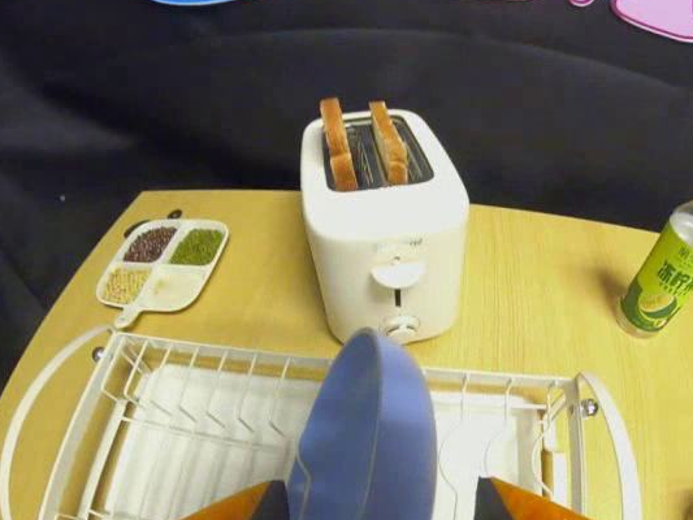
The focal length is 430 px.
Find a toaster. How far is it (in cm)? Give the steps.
Position in the image: (385, 229)
Opposite edges: (306, 235), (467, 219)
Span in pixels = sqrt((467 - 306)**2 + (235 - 219)**2) = 162 px
Real span ~ 11.6 cm
Distance = focal length * real span / span in pixels = 430 * 11.6 / 162 = 30.8 cm
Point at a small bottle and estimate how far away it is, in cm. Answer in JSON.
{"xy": [692, 242], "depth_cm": 30.5}
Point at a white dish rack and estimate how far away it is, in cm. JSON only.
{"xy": [189, 417], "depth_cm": 33.7}
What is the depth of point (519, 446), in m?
0.33
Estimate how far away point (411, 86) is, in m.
0.47
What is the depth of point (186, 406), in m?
0.35
